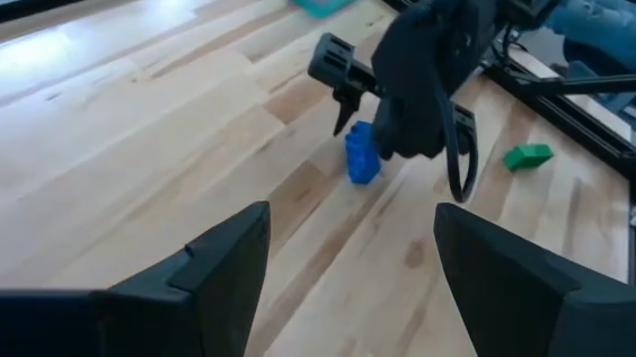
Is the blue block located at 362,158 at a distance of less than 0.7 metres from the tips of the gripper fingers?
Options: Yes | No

Yes

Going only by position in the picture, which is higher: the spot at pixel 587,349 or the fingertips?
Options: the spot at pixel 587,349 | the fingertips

the fingertips

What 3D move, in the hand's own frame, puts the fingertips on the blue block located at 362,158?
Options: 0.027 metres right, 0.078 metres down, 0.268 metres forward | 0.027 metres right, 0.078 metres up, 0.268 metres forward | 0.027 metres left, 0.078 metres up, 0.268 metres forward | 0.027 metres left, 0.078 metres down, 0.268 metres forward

0.027 metres right, 0.078 metres down, 0.268 metres forward

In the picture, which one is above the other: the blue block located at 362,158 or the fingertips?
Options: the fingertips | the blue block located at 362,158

the blue block located at 362,158

